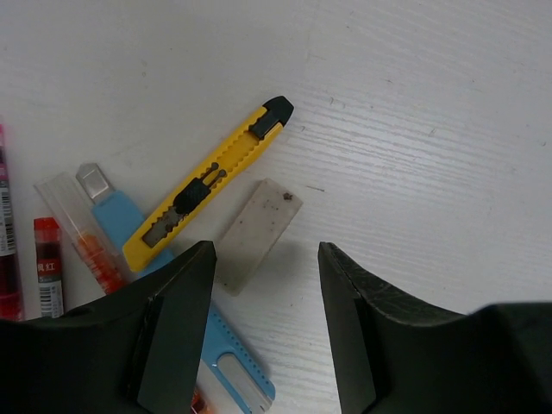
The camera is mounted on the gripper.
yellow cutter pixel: (211, 181)
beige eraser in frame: YES
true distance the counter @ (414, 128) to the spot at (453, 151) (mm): 25
